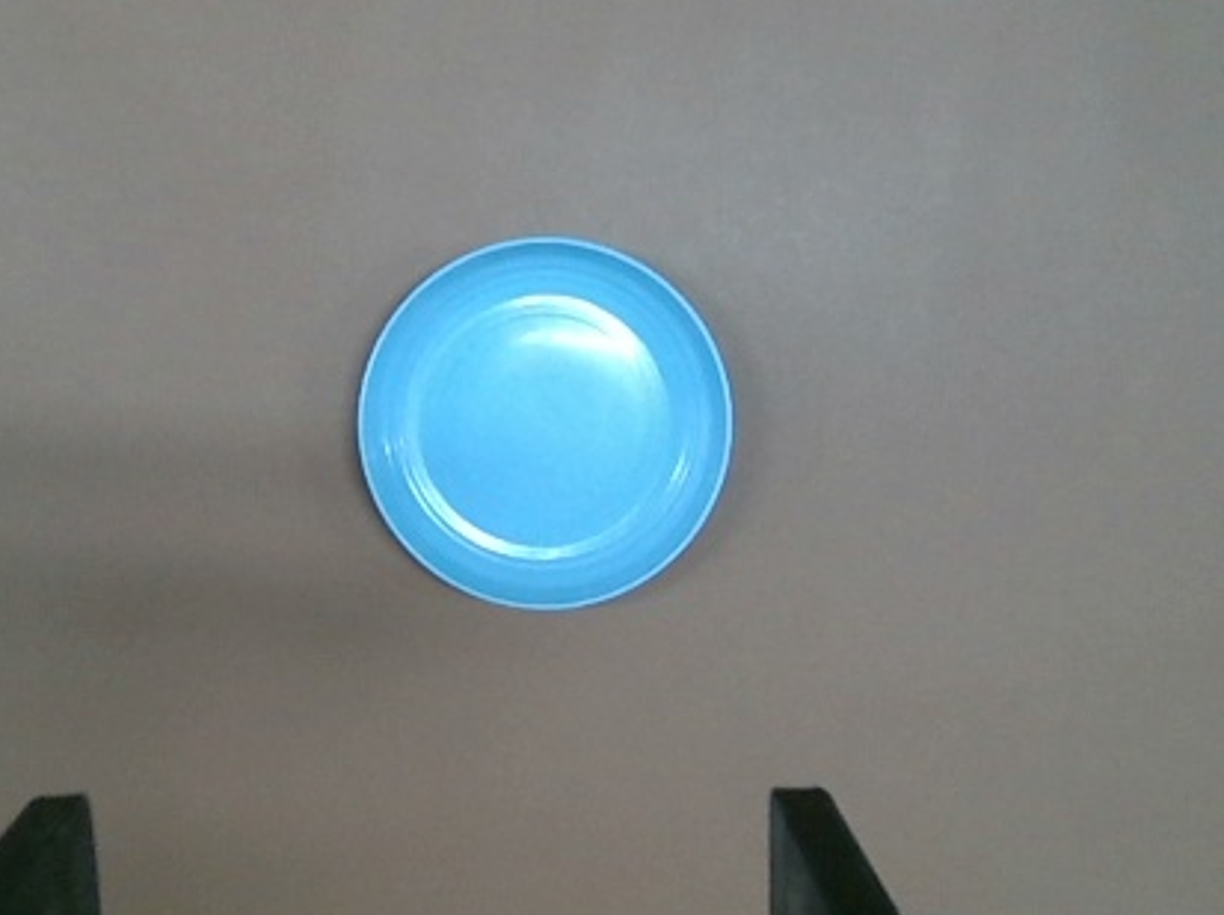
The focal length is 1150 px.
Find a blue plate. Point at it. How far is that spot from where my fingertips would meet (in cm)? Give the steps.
Where the fingertips would meet: at (434, 806), depth ~ 16.4 cm
Blue plate: at (546, 407), depth ~ 62.1 cm
Forward = object depth - fingertip depth = 62.1 - 16.4 = 45.7 cm
Right of the fingertips ~ 3.1 cm
Down from the fingertips ~ -5.0 cm
Straight-line distance = sqrt(forward**2 + right**2 + down**2) = sqrt(45.7**2 + 3.1**2 + (-5.0)**2) = 46.1 cm
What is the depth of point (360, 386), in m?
0.626
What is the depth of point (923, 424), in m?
0.621
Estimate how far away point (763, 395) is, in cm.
62.1
